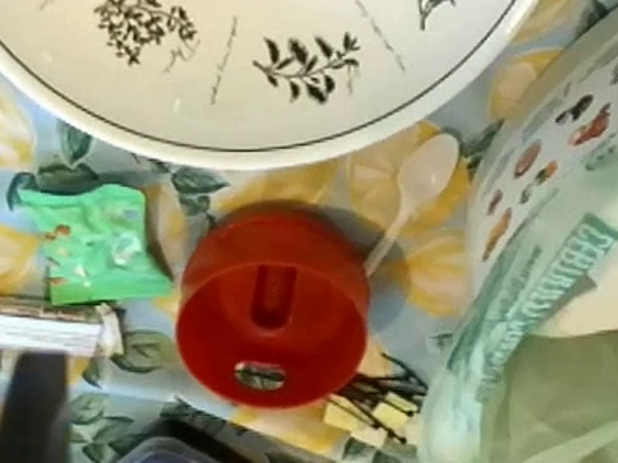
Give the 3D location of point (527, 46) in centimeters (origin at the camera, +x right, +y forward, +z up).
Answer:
(12.3, 66.4, 10.6)

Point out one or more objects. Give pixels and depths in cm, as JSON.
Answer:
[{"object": "red round container", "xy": [274, 307], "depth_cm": 76.4}, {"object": "patterned plate", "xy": [237, 43], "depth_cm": 64.7}]

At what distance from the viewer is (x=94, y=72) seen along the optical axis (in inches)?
25.26

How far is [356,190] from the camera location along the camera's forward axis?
719 mm

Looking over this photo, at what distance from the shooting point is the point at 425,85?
0.614 metres

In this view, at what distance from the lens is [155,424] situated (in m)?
0.840

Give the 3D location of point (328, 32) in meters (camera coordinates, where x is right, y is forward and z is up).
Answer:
(0.010, 0.639, 0.112)

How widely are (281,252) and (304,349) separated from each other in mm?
106

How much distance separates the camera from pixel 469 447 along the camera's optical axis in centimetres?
54.9

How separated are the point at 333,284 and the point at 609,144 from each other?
229mm

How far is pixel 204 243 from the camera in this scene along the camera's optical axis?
2.363ft

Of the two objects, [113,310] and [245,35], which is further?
[113,310]

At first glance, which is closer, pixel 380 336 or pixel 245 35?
pixel 245 35

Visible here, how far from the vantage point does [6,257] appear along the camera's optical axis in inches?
30.05

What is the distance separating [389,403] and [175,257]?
187 millimetres

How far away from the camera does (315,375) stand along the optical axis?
0.746 m

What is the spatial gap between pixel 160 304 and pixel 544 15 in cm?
31.6
